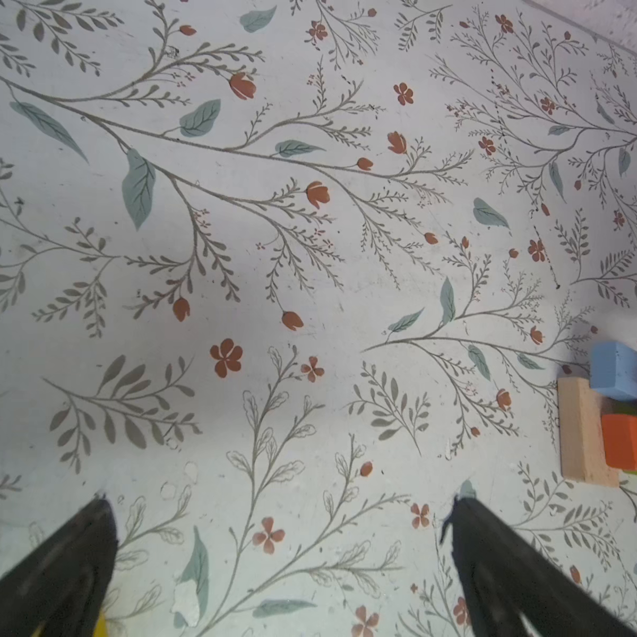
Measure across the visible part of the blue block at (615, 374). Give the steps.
Physical size ≈ 3.2 cm
Edge pixels: (605, 395), (629, 347)
Size in pixels = √((629 - 605)² + (395 - 347)²) = 54 px
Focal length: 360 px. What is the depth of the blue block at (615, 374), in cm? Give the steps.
Depth = focal length × physical size / size in pixels = 360 × 3.2 / 54 = 21.3 cm
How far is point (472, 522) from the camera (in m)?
0.081
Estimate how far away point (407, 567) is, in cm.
18.3
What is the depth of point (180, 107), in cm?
19.8
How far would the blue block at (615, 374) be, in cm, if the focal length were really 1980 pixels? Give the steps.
Depth = focal length × physical size / size in pixels = 1980 × 3.2 / 54 = 117.3 cm
